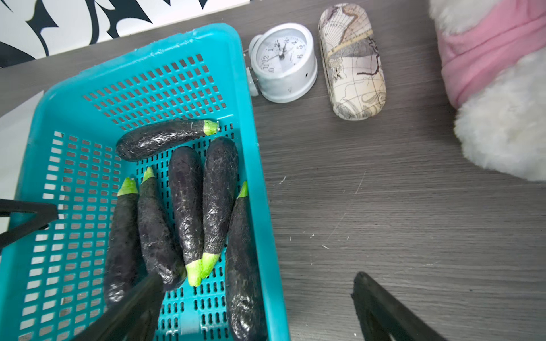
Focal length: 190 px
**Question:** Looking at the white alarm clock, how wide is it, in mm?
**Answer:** 79

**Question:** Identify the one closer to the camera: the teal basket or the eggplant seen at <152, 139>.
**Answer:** teal basket

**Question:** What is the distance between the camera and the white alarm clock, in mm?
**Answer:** 247

